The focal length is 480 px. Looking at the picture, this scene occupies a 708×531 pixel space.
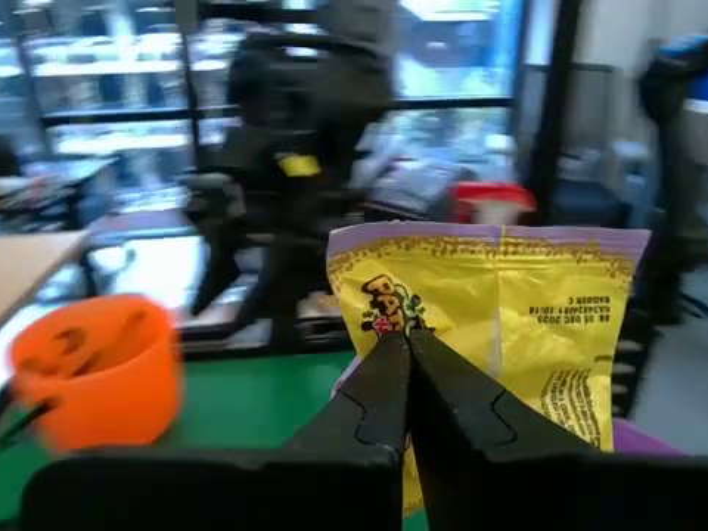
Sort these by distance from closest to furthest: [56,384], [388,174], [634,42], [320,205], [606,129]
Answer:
1. [320,205]
2. [56,384]
3. [388,174]
4. [606,129]
5. [634,42]

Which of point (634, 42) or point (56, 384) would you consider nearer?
point (56, 384)

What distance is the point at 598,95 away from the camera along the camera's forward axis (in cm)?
254.8

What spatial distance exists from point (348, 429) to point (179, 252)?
3.199 metres

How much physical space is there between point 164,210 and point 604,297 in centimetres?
345.9

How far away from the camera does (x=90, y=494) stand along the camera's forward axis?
35mm

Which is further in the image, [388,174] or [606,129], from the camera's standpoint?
[606,129]

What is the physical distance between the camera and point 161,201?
10.684ft

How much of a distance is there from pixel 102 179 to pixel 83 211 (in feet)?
0.905

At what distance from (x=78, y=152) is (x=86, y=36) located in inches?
27.67

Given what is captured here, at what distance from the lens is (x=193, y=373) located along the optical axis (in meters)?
0.663

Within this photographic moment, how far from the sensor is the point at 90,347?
1.948 feet

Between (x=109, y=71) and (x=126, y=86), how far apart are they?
0.390ft

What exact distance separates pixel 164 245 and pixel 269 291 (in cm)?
306.3

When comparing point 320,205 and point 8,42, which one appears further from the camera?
point 8,42

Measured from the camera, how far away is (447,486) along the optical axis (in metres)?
0.068

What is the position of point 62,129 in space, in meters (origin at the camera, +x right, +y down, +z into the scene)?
(-1.834, -0.858, 2.948)

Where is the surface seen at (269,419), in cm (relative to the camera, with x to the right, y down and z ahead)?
(-10.5, 19.0, 58.3)

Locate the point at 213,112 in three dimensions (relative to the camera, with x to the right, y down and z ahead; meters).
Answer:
(-0.318, -0.344, 1.070)

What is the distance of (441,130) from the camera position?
3391mm

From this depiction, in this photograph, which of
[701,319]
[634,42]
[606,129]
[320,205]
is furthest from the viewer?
[634,42]

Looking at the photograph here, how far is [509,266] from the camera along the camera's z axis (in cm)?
12.5

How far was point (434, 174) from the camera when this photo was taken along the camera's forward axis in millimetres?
1239
